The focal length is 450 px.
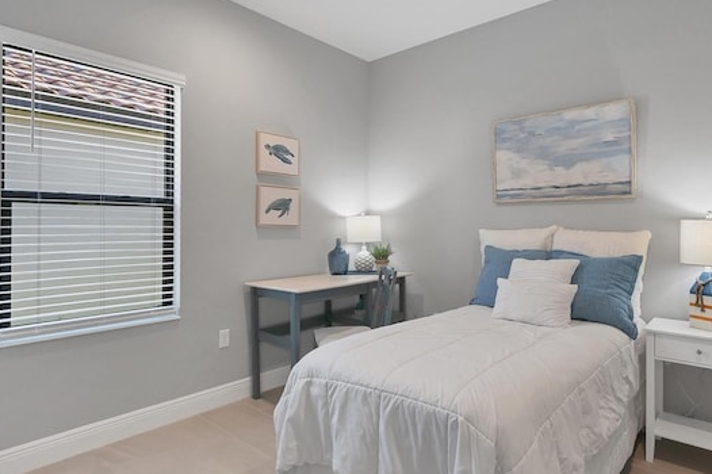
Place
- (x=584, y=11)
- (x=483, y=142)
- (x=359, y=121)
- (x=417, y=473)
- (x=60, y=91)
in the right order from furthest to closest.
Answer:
(x=359, y=121)
(x=483, y=142)
(x=584, y=11)
(x=60, y=91)
(x=417, y=473)

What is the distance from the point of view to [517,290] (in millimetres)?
2489

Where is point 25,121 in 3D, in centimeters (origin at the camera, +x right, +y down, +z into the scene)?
(-165, -58, 231)

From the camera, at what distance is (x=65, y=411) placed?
2.45 m

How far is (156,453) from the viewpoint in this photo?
98.4 inches

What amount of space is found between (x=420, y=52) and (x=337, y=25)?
30.6 inches

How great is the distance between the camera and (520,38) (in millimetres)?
3220

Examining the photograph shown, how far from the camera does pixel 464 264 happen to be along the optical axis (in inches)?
140

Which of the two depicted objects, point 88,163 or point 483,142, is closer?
point 88,163

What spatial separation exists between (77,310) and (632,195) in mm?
3262

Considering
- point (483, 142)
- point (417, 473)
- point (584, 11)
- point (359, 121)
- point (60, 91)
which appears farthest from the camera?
point (359, 121)

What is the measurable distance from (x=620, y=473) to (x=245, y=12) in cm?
360

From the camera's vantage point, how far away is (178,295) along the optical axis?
2.91m

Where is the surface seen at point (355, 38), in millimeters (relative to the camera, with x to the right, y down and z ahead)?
(-2, -1639, 3715)

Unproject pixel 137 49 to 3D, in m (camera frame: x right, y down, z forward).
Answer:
(-1.28, -1.10, 2.69)

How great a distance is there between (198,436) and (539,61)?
129 inches

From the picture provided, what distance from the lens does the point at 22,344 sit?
231 centimetres

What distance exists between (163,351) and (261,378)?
807 millimetres

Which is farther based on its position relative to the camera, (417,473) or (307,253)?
(307,253)

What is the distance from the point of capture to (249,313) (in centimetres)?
330

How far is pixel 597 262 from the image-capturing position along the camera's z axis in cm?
250

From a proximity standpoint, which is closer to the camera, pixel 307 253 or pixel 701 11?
pixel 701 11

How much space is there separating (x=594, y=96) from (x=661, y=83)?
37 cm
